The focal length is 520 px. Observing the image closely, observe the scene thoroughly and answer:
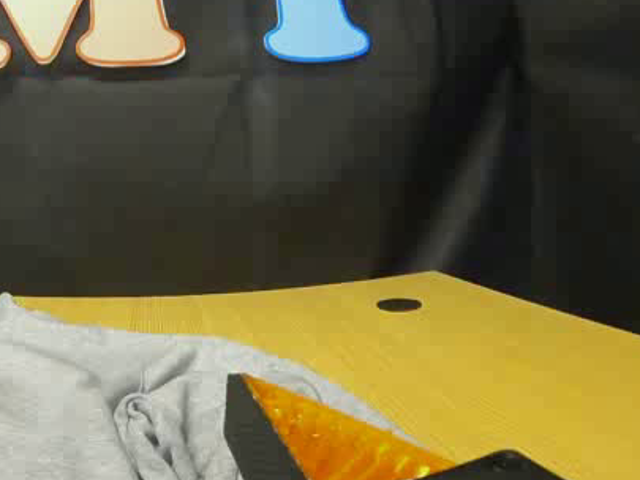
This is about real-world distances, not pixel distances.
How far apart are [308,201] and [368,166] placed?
0.363 ft

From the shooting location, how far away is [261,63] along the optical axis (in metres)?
0.672

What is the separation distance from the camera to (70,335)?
42.9cm

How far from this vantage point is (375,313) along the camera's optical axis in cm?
61.1

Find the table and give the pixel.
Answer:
(512, 365)

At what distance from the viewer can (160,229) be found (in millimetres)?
666

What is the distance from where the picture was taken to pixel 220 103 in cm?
66.0

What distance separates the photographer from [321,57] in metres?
0.702

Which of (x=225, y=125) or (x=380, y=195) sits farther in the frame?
(x=380, y=195)

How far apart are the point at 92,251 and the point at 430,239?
20.68 inches

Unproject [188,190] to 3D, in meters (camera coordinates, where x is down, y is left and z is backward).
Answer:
(-0.076, 0.178, -0.668)

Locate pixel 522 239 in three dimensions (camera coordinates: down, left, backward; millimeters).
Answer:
(15, -392, -908)

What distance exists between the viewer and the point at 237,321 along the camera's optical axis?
58.8 centimetres

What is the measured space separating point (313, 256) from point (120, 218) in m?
0.285

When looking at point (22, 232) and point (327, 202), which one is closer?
point (22, 232)

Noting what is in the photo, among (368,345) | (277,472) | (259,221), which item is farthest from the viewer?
(259,221)

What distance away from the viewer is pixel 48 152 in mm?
592

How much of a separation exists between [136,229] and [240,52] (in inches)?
12.45
